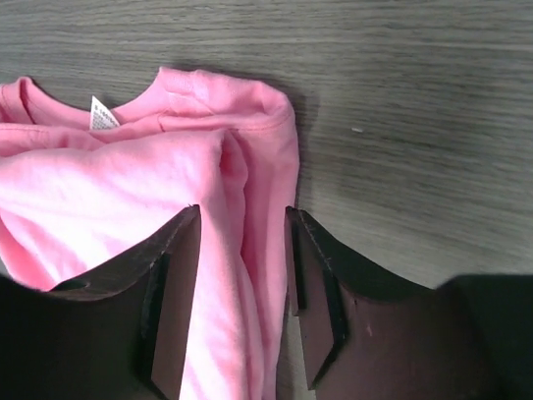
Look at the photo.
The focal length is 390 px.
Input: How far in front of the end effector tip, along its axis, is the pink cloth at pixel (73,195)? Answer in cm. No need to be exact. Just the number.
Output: 3
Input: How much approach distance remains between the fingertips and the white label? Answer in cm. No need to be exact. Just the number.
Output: 8
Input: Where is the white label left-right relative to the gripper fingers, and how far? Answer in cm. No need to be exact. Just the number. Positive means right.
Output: -8
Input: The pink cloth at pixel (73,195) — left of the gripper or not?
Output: Yep.
